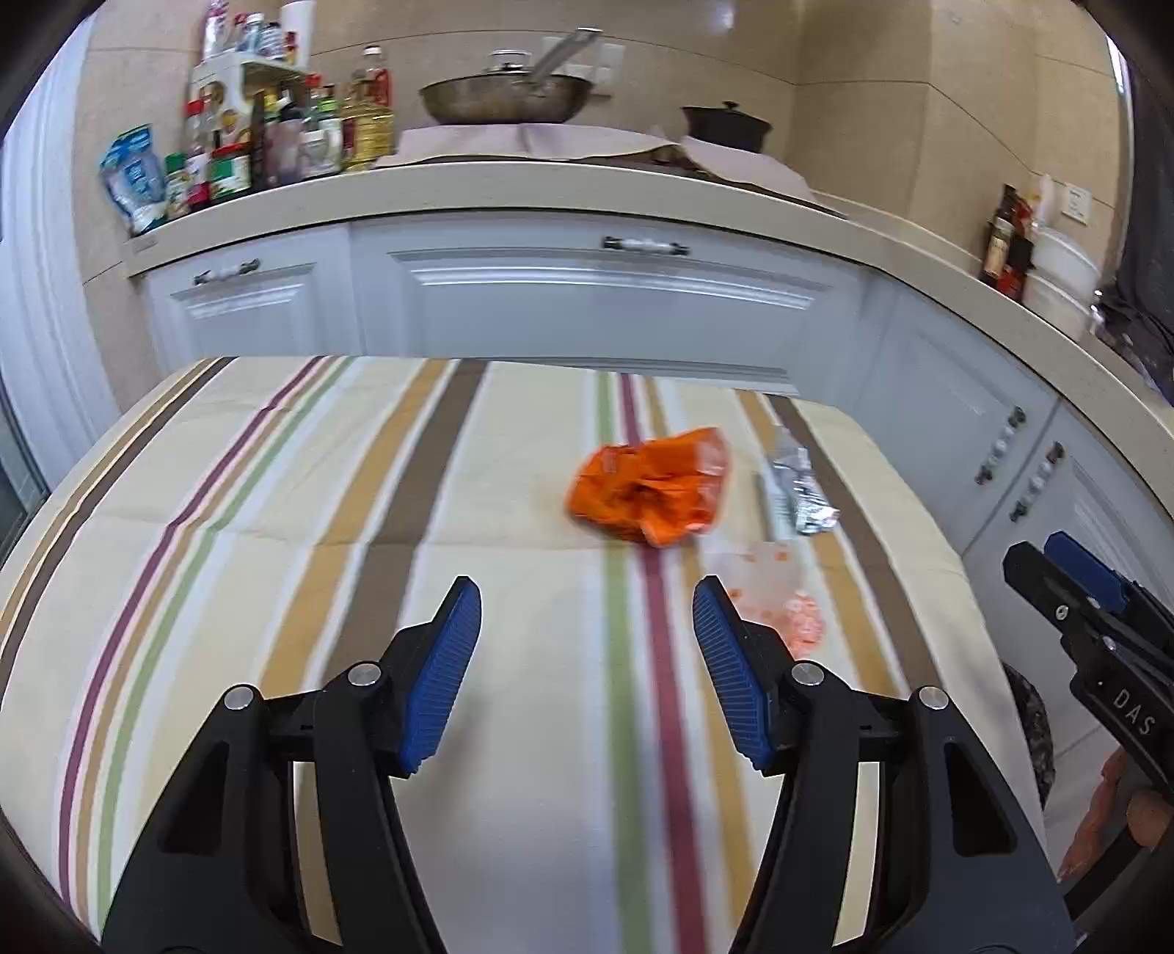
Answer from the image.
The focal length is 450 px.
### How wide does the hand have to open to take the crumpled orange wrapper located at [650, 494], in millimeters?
I'd say 52 millimeters.

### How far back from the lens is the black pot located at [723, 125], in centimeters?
About 64 centimeters from the camera.

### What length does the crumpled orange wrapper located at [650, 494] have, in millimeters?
About 89 millimeters, I think.

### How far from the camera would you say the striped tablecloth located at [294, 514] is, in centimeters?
I'd estimate 23 centimeters.

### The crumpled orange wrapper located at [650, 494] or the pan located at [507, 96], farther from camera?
Probably the pan.

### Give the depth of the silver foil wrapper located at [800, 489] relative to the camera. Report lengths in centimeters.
Its depth is about 27 centimeters.

